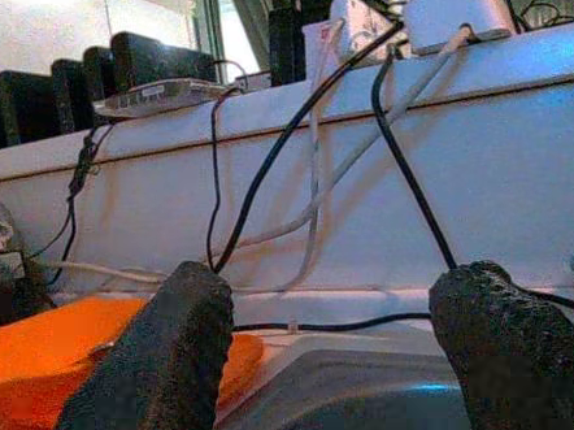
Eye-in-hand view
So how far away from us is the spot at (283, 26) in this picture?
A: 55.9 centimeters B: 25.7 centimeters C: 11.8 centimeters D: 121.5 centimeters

A

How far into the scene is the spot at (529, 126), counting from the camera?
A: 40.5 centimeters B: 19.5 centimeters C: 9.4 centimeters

A

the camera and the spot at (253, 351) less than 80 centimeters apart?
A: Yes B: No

A

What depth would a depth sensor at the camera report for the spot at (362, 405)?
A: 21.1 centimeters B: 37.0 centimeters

B

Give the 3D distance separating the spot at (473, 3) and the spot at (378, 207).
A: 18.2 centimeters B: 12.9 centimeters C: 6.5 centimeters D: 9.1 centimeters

A

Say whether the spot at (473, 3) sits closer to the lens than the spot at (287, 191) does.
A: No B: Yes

B

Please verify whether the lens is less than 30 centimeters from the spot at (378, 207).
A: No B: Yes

A

